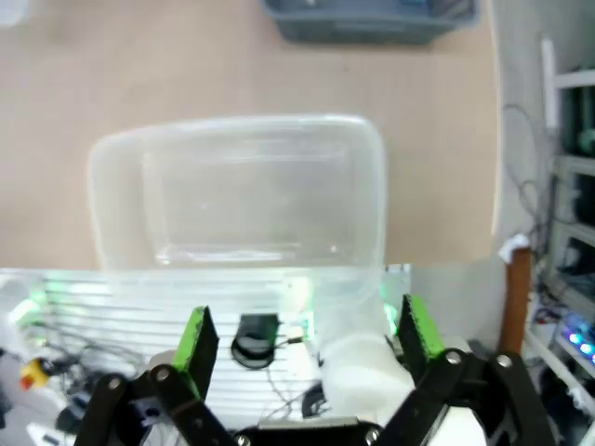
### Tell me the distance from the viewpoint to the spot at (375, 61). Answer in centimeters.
38.7 cm

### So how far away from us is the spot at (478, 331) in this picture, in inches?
58.7 in

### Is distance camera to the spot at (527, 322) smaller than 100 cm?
no

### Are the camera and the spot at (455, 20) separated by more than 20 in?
no

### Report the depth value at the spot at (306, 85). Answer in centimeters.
39.8 cm

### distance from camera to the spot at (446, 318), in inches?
57.7 in

